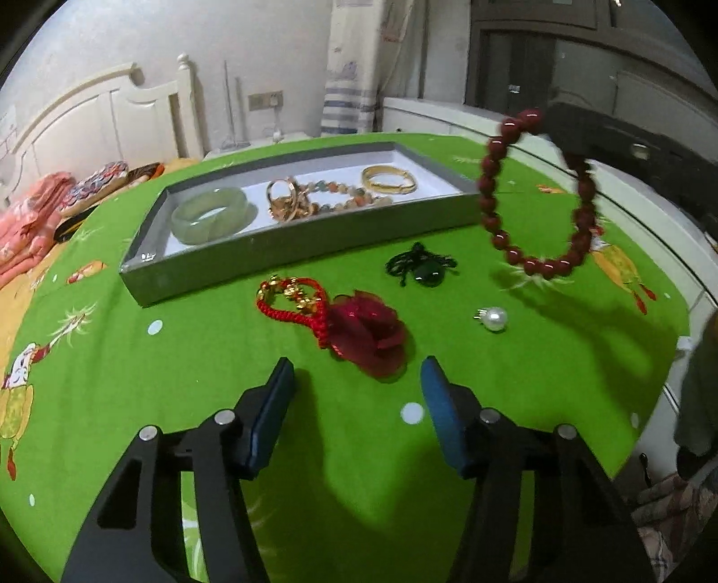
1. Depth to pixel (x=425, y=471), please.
3.7in
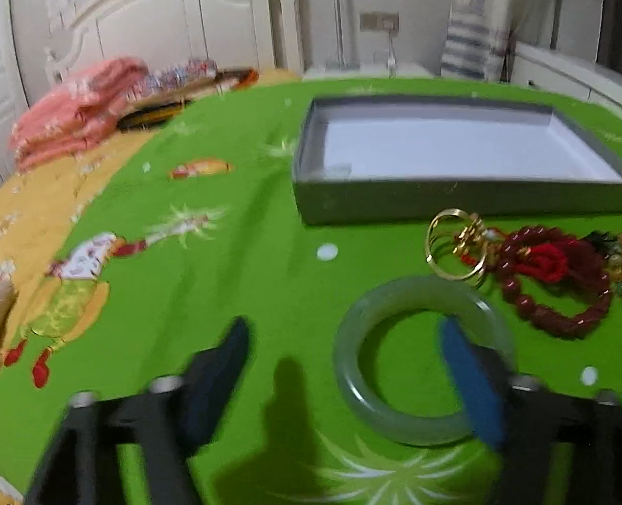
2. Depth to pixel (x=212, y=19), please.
42.8in
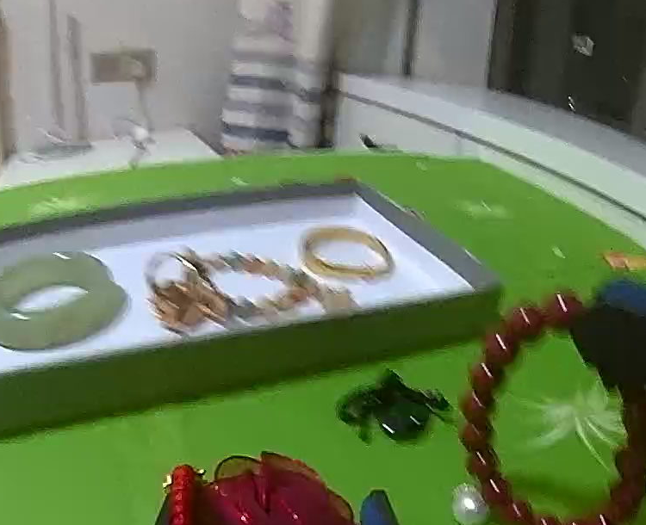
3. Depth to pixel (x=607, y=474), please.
7.7in
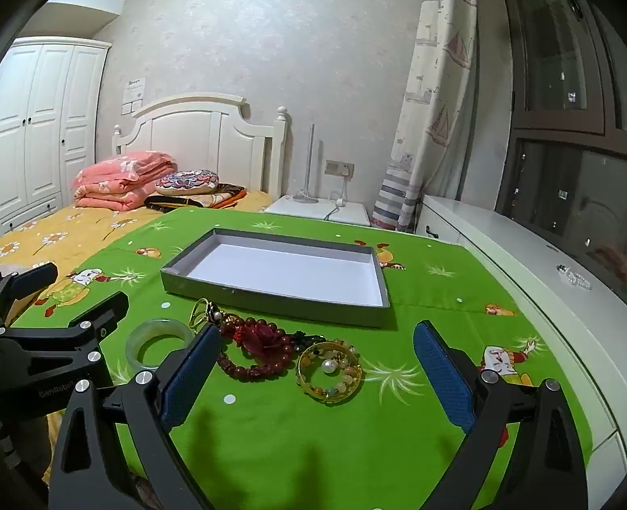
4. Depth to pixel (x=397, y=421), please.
6.7in
